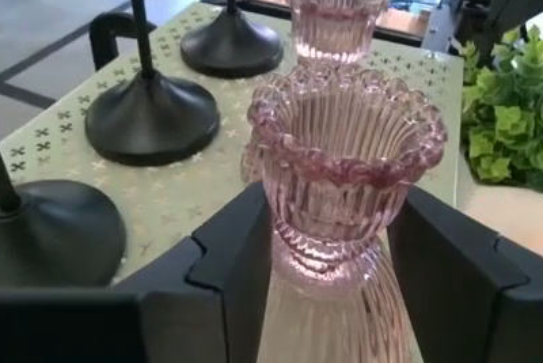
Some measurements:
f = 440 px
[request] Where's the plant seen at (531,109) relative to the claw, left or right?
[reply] Right.
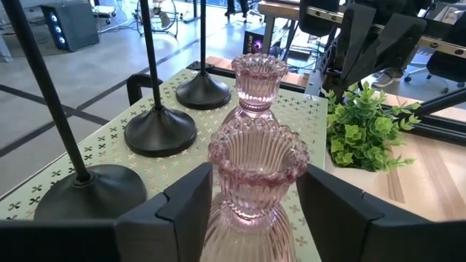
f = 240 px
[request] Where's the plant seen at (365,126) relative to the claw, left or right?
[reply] Right.
